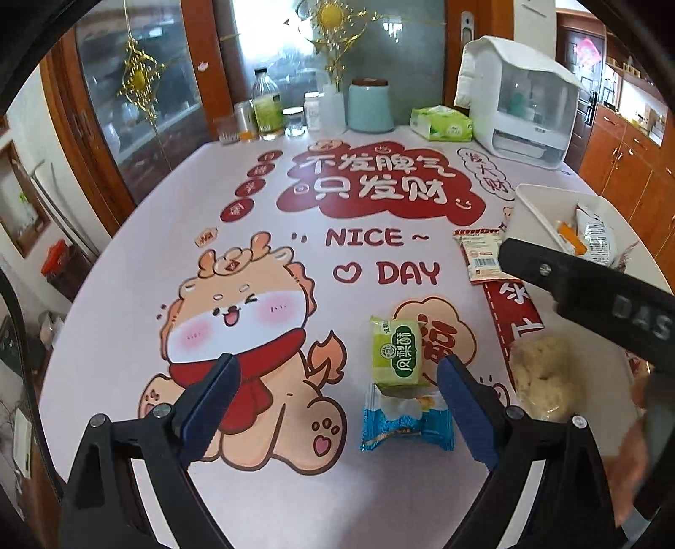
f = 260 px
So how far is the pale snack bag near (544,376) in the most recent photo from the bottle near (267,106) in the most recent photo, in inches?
roughly 28.1 inches
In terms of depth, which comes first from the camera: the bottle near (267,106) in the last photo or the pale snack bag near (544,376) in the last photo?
the pale snack bag
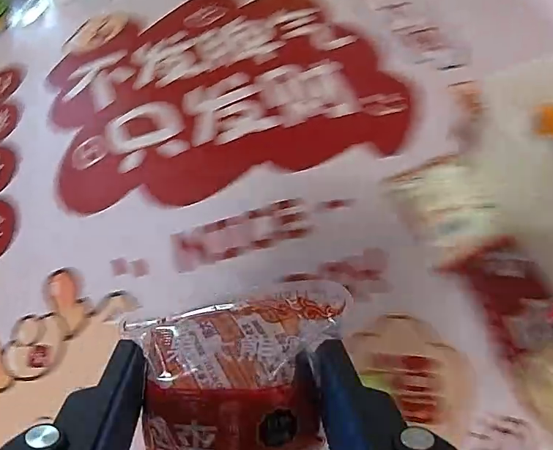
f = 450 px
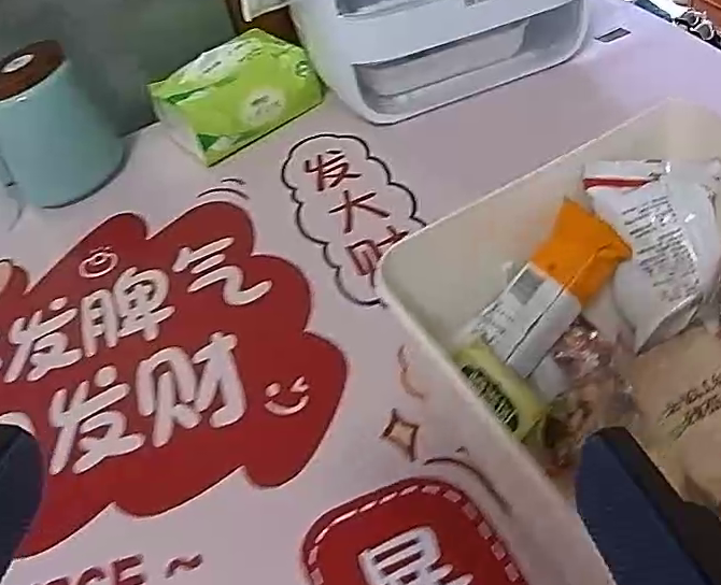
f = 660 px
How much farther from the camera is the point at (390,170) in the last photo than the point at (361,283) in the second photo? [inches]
9.1 inches
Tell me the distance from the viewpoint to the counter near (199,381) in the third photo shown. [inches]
roughly 16.3 inches
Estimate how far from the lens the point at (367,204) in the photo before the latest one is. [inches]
roughly 12.8 inches
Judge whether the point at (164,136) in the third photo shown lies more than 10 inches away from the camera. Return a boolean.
true
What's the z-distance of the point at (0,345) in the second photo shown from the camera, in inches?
roughly 10.5 inches
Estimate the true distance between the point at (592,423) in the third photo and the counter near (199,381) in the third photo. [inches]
roughly 9.5 inches
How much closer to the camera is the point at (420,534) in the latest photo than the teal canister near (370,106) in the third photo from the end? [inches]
6.6 inches
